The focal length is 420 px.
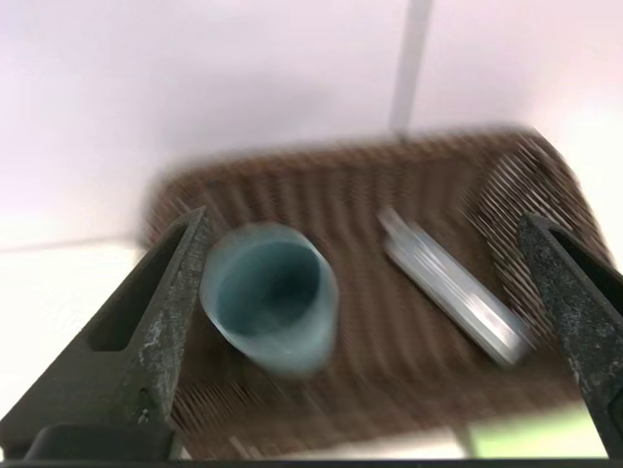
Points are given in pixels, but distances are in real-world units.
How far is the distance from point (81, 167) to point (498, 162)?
317 millimetres

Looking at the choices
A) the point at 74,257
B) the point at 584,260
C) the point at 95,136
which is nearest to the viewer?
the point at 584,260

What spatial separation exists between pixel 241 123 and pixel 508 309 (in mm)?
251

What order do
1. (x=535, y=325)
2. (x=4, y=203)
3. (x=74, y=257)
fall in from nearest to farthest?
(x=535, y=325) → (x=4, y=203) → (x=74, y=257)

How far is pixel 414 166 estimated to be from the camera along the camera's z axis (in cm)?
32.6

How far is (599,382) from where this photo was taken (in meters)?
0.083

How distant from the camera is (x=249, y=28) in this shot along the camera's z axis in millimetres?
234

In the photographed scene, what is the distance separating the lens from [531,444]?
30.1 centimetres

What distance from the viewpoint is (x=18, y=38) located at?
22.4 cm

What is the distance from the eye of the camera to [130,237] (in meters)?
0.400

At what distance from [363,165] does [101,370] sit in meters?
0.268

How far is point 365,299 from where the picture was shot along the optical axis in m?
0.349

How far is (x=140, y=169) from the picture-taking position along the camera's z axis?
322mm

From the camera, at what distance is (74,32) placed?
0.225 metres

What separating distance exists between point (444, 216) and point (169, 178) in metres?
0.237

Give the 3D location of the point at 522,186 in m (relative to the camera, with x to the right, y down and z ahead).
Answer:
(0.165, -0.037, 0.318)

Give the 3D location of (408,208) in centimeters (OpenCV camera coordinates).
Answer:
(8.6, -2.3, 36.6)

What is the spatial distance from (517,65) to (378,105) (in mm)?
97

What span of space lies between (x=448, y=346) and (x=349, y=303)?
0.086 meters

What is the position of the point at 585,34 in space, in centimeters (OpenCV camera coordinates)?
(17.7, -12.9, 26.0)

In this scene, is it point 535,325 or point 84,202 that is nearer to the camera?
point 535,325

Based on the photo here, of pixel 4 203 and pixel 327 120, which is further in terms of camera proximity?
pixel 4 203

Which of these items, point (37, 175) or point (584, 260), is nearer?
point (584, 260)
